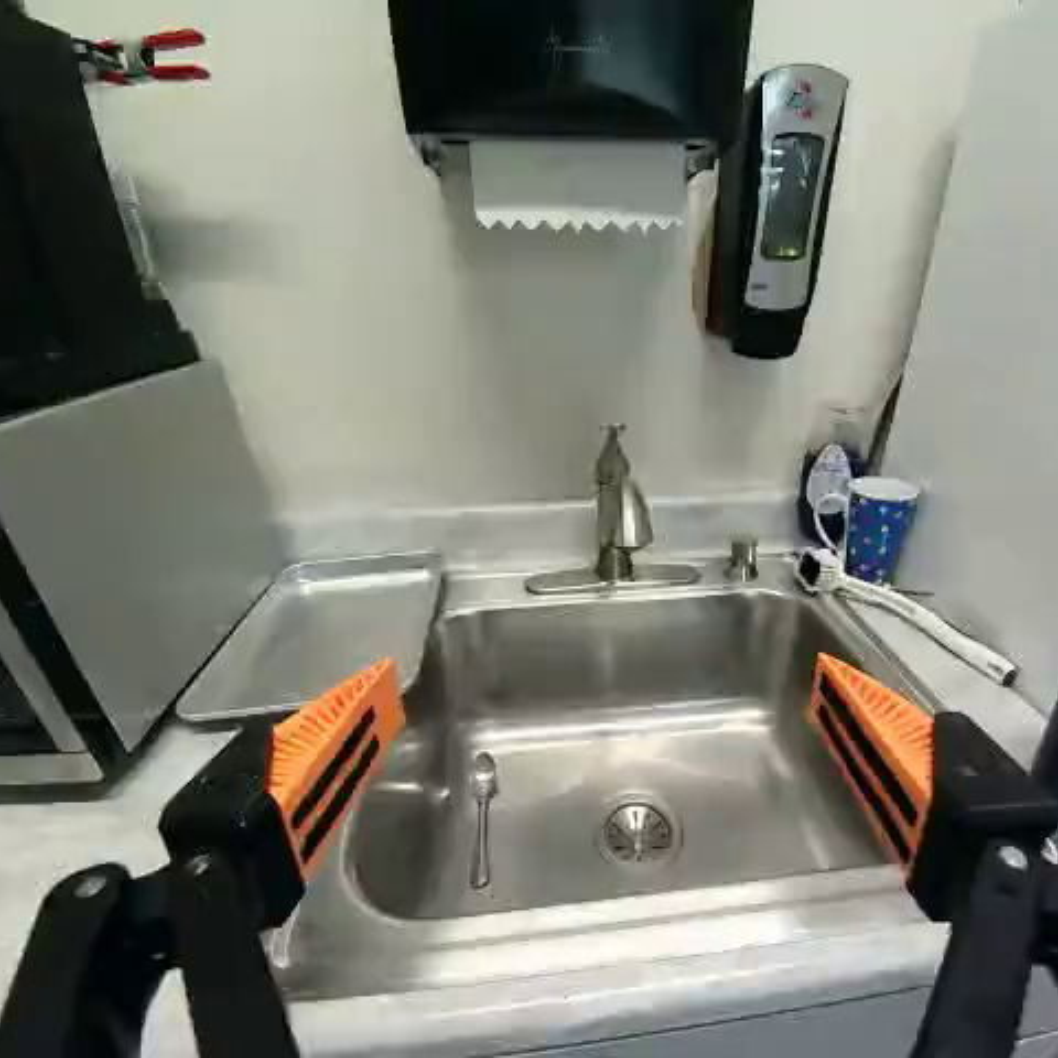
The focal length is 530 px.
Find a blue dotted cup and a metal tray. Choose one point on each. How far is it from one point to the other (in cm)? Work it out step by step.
Blue dotted cup: at (882, 501), depth ~ 69.3 cm
Metal tray: at (340, 616), depth ~ 72.5 cm
Difference across the image ~ 74.7 cm
Depth difference = 72.5 - 69.3 = 3.2 cm
Straight-line distance = sqrt(difference across the image**2 + depth difference**2) = sqrt(74.7**2 + 3.2**2) = 74.8 cm
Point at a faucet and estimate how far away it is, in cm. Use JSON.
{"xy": [622, 512], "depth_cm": 53.2}
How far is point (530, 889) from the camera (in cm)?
60.1
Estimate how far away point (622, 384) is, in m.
0.764
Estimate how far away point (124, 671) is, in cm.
46.7
